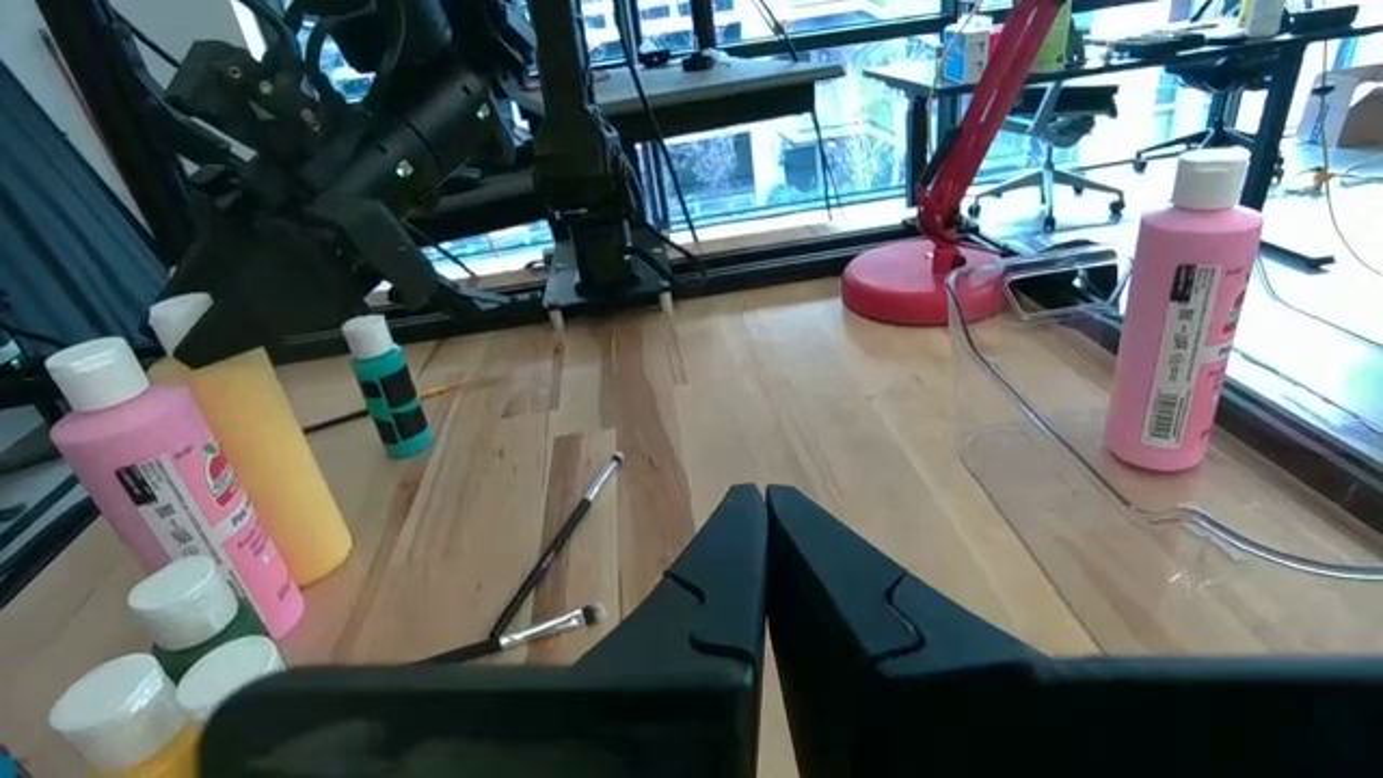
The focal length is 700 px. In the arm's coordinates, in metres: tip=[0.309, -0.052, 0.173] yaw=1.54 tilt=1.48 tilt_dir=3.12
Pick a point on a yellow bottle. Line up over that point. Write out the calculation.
Yellow bottle: at (238, 390)
Spot straight below the gripper: below the picture
Error right in the picture ≈ -0.246 m
Error up in the picture ≈ 0.212 m
Picture right, in the arm's axes = (cos(yaw), sin(yaw)) = (cos(1.54), sin(1.54)) = (0.031, 1.000)
Picture up, in the arm's axes = (-sin(yaw), cos(yaw)) = (-1.000, 0.031)
Move = error right · picture right + error up · picture up = -0.246 · (0.031, 1.000) + 0.212 · (-1.000, 0.031) = (-0.220, -0.239) m
Target = tip + move = (0.309, -0.052) + (-0.220, -0.239) = (0.089, -0.291) m
Distance to move = √((-0.220)² + (-0.239)²) = 0.325 m
Lined up already (within 0.02 m)? 0.325 ≥ 0.02, so no
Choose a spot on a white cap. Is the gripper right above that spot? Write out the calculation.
White cap: at (94, 368)
Spot straight below the gripper: below the picture
Error right in the picture ≈ -0.262 m
Error up in the picture ≈ 0.166 m
Picture right, in the arm's axes = (cos(yaw), sin(yaw)) = (cos(1.54), sin(1.54)) = (0.031, 1.000)
Picture up, in the arm's axes = (-sin(yaw), cos(yaw)) = (-1.000, 0.031)
Move = error right · picture right + error up · picture up = -0.262 · (0.031, 1.000) + 0.166 · (-1.000, 0.031) = (-0.174, -0.257) m
Target = tip + move = (0.309, -0.052) + (-0.174, -0.257) = (0.135, -0.309) m
Distance to move = √((-0.174)² + (-0.257)²) = 0.310 m
Lined up (within 0.02 m)? 0.310 ≥ 0.02, so no
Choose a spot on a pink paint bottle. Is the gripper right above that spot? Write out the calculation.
Pink paint bottle: at (1198, 236)
Spot straight below the gripper: below the picture
Error right in the picture ≈ 0.214 m
Error up in the picture ≈ 0.230 m
Picture right, in the arm's axes = (cos(yaw), sin(yaw)) = (cos(1.54), sin(1.54)) = (0.031, 1.000)
Picture up, in the arm's axes = (-sin(yaw), cos(yaw)) = (-1.000, 0.031)
Move = error right · picture right + error up · picture up = 0.214 · (0.031, 1.000) + 0.230 · (-1.000, 0.031) = (-0.223, 0.221) m
Target = tip + move = (0.309, -0.052) + (-0.223, 0.221) = (0.086, 0.169) m
Distance to move = √((-0.223)² + 0.221²) = 0.314 m
Lined up (within 0.02 m)? 0.314 ≥ 0.02, so no
